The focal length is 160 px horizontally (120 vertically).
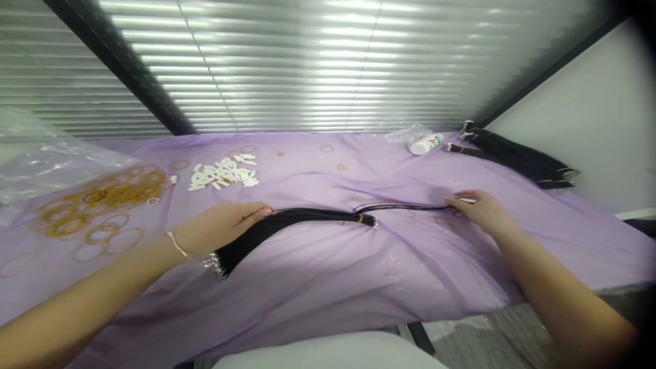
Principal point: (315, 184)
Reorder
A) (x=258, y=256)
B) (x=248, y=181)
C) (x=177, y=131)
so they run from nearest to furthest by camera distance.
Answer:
1. (x=258, y=256)
2. (x=248, y=181)
3. (x=177, y=131)

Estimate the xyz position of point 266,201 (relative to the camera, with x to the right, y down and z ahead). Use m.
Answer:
(-0.107, 0.050, 0.353)

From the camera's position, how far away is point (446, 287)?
26.0 cm

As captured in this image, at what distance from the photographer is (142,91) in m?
0.376

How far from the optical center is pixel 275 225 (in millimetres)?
301

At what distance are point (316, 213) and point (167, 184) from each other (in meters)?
0.364

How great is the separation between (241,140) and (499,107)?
882 mm

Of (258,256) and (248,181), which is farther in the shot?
(248,181)

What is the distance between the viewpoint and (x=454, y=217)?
1.161 ft

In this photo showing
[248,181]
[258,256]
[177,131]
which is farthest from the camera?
[177,131]

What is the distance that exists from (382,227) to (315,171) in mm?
234

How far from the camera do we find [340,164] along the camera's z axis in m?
0.452

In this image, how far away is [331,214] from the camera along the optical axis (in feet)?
0.971

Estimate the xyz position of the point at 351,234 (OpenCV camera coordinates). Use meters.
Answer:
(0.070, 0.132, 0.315)

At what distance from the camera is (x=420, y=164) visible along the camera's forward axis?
468 mm

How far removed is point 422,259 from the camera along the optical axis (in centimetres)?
28.8

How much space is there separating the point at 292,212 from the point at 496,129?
0.809m

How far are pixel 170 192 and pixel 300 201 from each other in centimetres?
29.1

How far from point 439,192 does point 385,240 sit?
8.81 inches

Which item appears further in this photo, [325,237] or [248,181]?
[248,181]

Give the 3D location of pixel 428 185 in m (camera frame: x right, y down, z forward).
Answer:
(0.292, 0.003, 0.415)

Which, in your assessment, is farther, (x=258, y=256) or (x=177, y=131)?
(x=177, y=131)

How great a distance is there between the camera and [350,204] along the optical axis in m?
0.357
